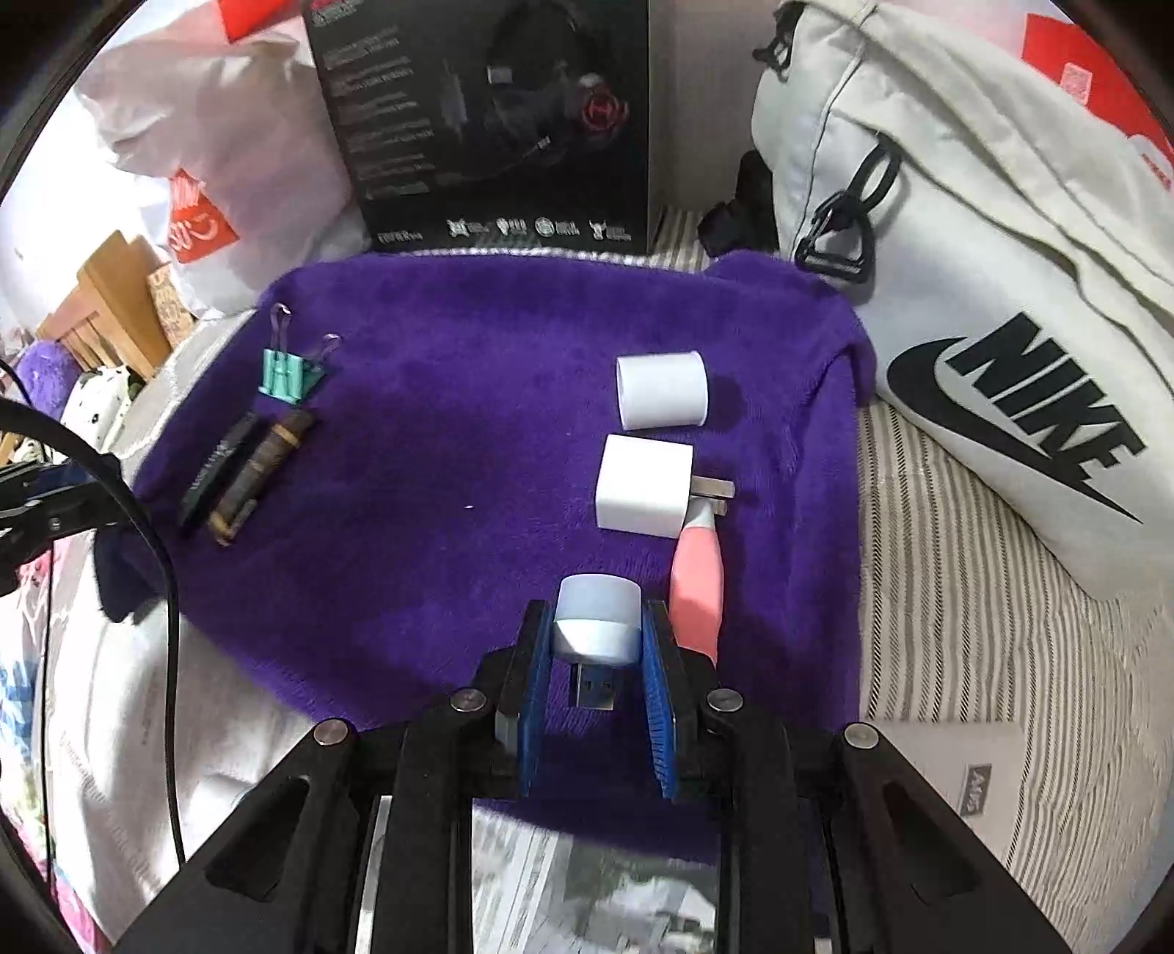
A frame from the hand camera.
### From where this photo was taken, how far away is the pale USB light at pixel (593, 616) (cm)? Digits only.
10.8

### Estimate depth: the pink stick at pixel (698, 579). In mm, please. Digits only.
133

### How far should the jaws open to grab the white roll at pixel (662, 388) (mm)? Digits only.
33

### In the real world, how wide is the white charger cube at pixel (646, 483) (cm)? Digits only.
2.8

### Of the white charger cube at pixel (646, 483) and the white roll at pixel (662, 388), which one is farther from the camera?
white roll

